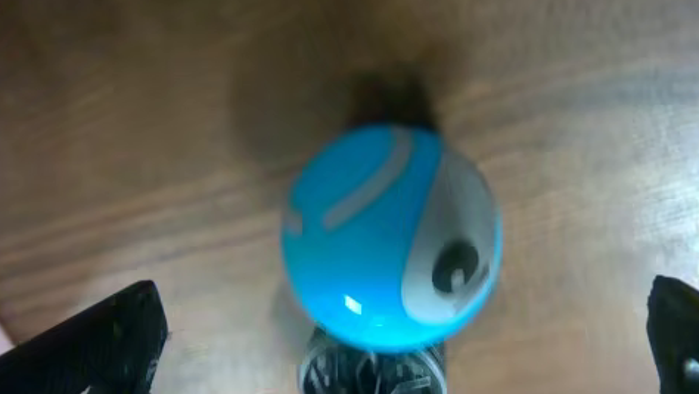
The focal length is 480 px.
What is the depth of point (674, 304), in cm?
8.4
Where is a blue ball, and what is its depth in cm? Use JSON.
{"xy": [391, 220], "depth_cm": 10.7}
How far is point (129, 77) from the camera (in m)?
0.163
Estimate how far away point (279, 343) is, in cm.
19.0
